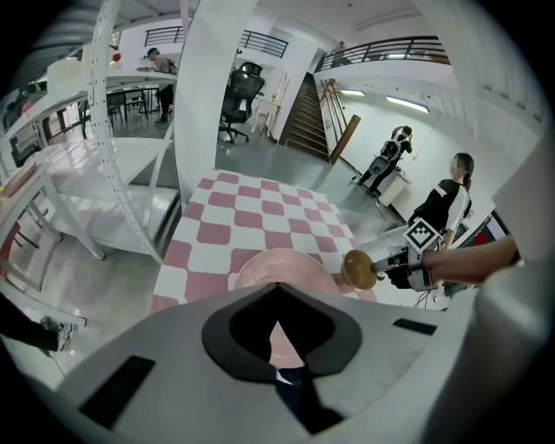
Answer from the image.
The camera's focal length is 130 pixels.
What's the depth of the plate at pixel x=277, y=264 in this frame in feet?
That's 1.0 feet.
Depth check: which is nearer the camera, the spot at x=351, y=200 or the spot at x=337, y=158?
Looks like the spot at x=351, y=200.
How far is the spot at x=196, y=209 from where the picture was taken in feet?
Looks like 1.1 feet.
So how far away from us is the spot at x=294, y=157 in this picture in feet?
7.4 feet, roughly.
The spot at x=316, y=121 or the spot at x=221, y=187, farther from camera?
I think the spot at x=316, y=121.
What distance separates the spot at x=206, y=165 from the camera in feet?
The camera is 2.7 feet from the spot at x=206, y=165.
